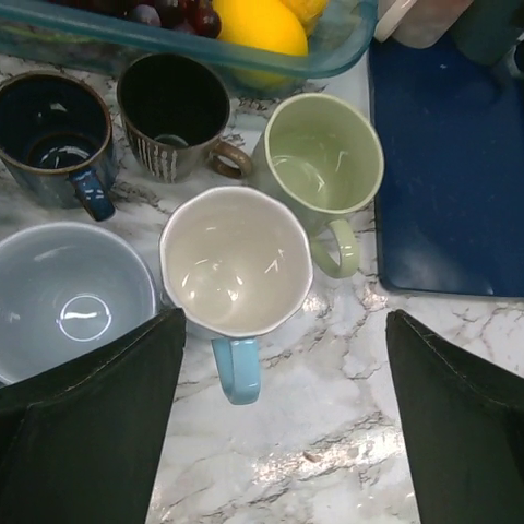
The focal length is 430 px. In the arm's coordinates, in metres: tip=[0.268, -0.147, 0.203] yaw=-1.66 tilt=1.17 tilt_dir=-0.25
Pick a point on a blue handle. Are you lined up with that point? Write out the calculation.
Blue handle: pixel (236, 355)
Spot straight below the gripper: (233, 342)
Gap right in the image ~ 0.002 m
Gap up in the image ~ -0.007 m
Image right, in the arm's axes = (cos(yaw), sin(yaw)) = (cos(-1.66), sin(-1.66)) = (-0.089, -0.996)
Image up, in the arm's axes = (-sin(yaw), cos(yaw)) = (0.996, -0.089)
Move = gap right * image right + gap up * image up = 0.002 * (-0.089, -0.996) + (-0.007) * (0.996, -0.089) = (-0.007, -0.001) m
Goal = tip + move = (0.268, -0.147) + (-0.007, -0.001) = (0.261, -0.148) m
Length of the move = sqrt((-0.007)**2 + (-0.001)**2) = 0.007 m
Lined up (within 0.02 m)? 0.007 < 0.02, so yes
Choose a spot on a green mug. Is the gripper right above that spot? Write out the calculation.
Green mug: pixel (318, 161)
Spot straight below the gripper: (233, 342)
Gap right in the image ~ 0.080 m
Gap up in the image ~ 0.159 m
Image right, in the arm's axes = (cos(yaw), sin(yaw)) = (cos(-1.66), sin(-1.66)) = (-0.089, -0.996)
Image up, in the arm's axes = (-sin(yaw), cos(yaw)) = (0.996, -0.089)
Move = gap right * image right + gap up * image up = 0.080 * (-0.089, -0.996) + 0.159 * (0.996, -0.089) = (0.151, -0.094) m
Goal = tip + move = (0.268, -0.147) + (0.151, -0.094) = (0.419, -0.241) m
Length of the move = sqrt(0.151**2 + (-0.094)**2) = 0.178 m
Lined up (within 0.02 m)? 0.178 >= 0.02, so no
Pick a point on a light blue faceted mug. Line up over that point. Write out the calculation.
Light blue faceted mug: pixel (236, 261)
Spot straight below the gripper: (233, 342)
Gap right in the image ~ 0.003 m
Gap up in the image ~ 0.048 m
Image right, in the arm's axes = (cos(yaw), sin(yaw)) = (cos(-1.66), sin(-1.66)) = (-0.089, -0.996)
Image up, in the arm's axes = (-sin(yaw), cos(yaw)) = (0.996, -0.089)
Move = gap right * image right + gap up * image up = 0.003 * (-0.089, -0.996) + 0.048 * (0.996, -0.089) = (0.048, -0.007) m
Goal = tip + move = (0.268, -0.147) + (0.048, -0.007) = (0.316, -0.154) m
Length of the move = sqrt(0.048**2 + (-0.007)**2) = 0.049 m
Lined up before the move (within 0.02 m)? 0.049 >= 0.02, so no
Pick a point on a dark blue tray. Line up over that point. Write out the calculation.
Dark blue tray: pixel (466, 221)
Spot straight below the gripper: (233, 342)
Gap right in the image ~ 0.250 m
Gap up in the image ~ 0.135 m
Image right, in the arm's axes = (cos(yaw), sin(yaw)) = (cos(-1.66), sin(-1.66)) = (-0.089, -0.996)
Image up, in the arm's axes = (-sin(yaw), cos(yaw)) = (0.996, -0.089)
Move = gap right * image right + gap up * image up = 0.250 * (-0.089, -0.996) + 0.135 * (0.996, -0.089) = (0.112, -0.261) m
Goal = tip + move = (0.268, -0.147) + (0.112, -0.261) = (0.380, -0.408) m
Length of the move = sqrt(0.112**2 + (-0.261)**2) = 0.284 m
Lined up before the move (within 0.02 m)? 0.284 >= 0.02, so no
